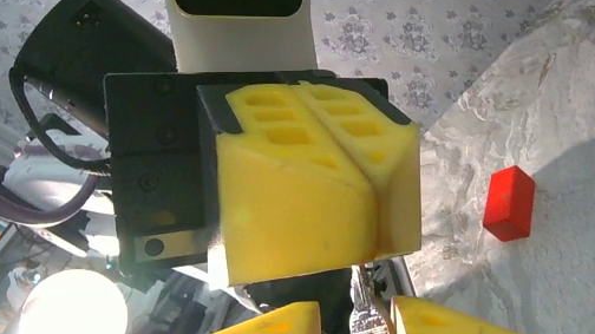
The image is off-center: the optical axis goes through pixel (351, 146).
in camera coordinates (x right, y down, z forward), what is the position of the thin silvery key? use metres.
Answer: (0.016, 0.157, 0.422)
